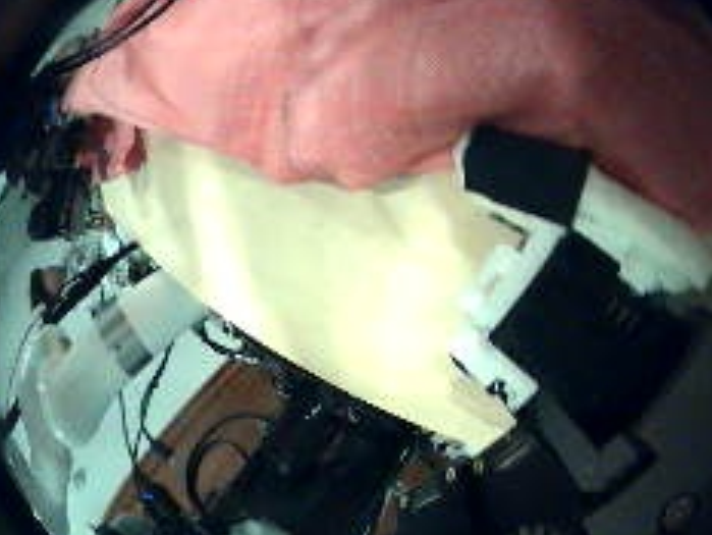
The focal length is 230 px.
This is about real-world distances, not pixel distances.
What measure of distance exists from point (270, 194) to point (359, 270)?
49 mm

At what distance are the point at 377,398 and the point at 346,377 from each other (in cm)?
2.5

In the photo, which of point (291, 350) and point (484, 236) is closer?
point (484, 236)

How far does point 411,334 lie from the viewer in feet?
0.299

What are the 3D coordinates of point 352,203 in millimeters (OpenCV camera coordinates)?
(-1, -21, 76)

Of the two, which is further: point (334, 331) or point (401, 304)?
point (334, 331)

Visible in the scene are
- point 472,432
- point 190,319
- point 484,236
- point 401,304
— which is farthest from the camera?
point 190,319

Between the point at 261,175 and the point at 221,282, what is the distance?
10.6cm

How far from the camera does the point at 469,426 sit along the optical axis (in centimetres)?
10.5

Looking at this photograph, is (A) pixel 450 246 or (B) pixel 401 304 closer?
(A) pixel 450 246

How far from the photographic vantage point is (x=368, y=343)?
0.109 metres

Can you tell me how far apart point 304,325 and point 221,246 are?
2.81 inches

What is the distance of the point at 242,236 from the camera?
0.118 m

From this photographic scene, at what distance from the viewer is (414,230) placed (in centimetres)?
6.9

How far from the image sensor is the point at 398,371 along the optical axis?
0.108m

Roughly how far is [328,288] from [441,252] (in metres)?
0.054

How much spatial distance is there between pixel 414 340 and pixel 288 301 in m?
0.070

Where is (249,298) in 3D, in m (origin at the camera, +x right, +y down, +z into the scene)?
(-0.072, 0.019, 0.149)

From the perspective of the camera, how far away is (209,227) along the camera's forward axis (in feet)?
0.437

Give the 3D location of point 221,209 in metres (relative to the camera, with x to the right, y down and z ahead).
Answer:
(-0.073, -0.032, 0.116)

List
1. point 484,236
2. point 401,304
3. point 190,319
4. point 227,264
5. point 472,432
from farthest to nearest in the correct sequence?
point 190,319
point 227,264
point 472,432
point 401,304
point 484,236

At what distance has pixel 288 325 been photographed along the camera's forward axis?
0.139 m

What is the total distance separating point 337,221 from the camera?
0.082 metres
